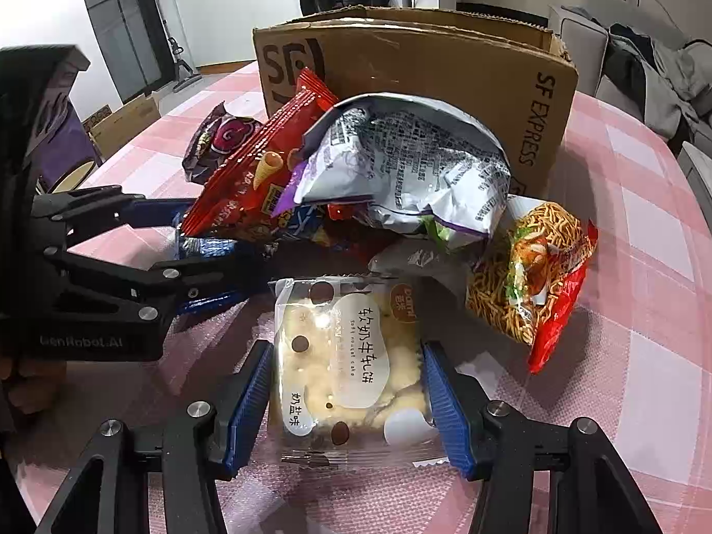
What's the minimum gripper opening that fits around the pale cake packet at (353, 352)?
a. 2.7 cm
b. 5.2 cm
b
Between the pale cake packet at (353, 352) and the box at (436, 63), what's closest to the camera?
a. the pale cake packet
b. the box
a
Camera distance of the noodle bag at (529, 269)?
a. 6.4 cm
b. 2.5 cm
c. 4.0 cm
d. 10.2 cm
d
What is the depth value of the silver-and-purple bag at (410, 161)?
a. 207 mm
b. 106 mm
b
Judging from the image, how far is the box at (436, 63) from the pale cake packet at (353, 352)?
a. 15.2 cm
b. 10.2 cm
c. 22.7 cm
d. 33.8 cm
a
